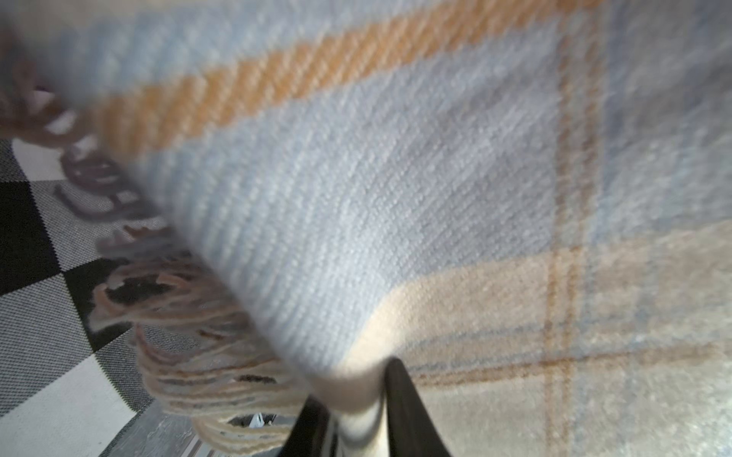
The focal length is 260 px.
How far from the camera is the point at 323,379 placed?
0.335ft

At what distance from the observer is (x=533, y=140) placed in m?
0.06

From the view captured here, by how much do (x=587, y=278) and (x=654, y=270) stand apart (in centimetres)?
1.5

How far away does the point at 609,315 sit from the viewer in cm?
7.8

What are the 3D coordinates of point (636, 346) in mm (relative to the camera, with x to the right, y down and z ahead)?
(86, 36, 81)

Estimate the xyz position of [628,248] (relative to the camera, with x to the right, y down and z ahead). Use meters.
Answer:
(0.069, 0.005, 0.067)

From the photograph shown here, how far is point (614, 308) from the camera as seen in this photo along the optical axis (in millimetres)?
76

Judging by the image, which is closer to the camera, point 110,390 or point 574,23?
point 574,23

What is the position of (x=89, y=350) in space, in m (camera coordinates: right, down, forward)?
(-0.245, 0.104, 0.229)

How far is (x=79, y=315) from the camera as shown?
0.740 ft

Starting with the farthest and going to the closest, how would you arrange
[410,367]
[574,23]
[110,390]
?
[110,390] > [410,367] > [574,23]

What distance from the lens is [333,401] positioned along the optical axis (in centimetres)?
7.3

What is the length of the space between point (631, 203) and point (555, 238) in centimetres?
1.7

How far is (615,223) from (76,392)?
0.36 m

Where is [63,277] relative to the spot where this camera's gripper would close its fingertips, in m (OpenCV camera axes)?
(-0.258, -0.010, 0.124)

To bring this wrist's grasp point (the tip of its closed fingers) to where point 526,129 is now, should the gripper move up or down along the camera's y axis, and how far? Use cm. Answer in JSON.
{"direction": "up", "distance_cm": 7.0}

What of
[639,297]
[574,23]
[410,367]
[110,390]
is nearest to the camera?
[574,23]

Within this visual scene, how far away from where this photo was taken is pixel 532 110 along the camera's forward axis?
5.4 cm

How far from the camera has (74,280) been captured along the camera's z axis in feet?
0.74

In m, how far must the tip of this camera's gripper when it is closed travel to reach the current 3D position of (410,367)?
0.02

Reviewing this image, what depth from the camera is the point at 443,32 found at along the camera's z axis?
0.05m

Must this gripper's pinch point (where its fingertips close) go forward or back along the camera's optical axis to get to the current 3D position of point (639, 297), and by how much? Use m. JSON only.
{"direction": "back", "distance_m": 0.023}

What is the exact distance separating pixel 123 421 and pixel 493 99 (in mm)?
379

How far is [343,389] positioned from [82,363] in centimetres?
27.1

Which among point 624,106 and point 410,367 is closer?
point 624,106

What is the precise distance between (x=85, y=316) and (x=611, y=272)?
14.30 inches
